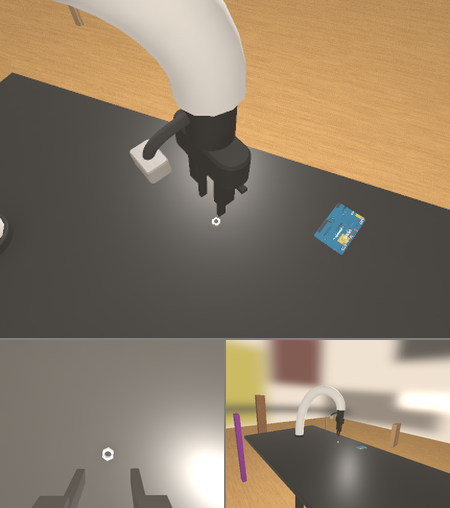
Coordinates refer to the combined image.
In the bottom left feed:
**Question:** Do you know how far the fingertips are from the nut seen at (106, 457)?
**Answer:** 0.064 metres

